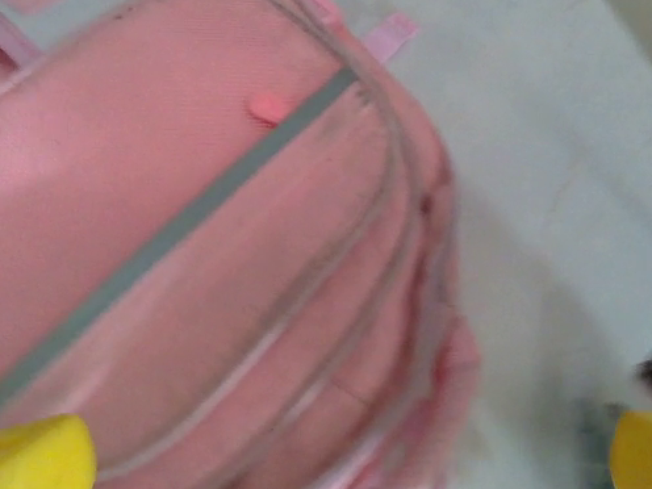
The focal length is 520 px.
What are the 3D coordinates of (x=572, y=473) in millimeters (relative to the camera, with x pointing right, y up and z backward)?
(157, -146, -320)

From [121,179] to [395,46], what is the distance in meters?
0.280

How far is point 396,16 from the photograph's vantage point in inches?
17.26

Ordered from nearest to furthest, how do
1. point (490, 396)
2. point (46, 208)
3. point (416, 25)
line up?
point (46, 208) → point (490, 396) → point (416, 25)

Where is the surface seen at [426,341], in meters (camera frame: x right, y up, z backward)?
(0.048, -0.046, -0.246)

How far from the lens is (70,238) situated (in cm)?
21.0

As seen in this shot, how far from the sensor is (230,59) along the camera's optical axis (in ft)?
0.843

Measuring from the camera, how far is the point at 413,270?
10.19 inches

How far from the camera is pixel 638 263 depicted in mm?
412

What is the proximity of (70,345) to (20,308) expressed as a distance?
0.025 meters

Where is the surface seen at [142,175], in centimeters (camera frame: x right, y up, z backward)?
(-8.0, 3.0, -22.9)

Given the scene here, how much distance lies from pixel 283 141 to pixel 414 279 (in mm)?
94

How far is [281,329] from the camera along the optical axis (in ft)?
0.727

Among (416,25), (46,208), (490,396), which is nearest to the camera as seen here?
(46,208)

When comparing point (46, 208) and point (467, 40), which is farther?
point (467, 40)

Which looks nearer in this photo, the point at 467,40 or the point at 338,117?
the point at 338,117

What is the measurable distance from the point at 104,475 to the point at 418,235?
17.2 centimetres

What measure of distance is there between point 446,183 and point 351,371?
118mm

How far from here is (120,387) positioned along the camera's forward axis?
7.61 inches

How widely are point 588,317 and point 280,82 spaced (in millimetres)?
278

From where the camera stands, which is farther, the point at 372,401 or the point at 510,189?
the point at 510,189

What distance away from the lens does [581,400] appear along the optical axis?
13.53 inches

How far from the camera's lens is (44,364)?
190mm
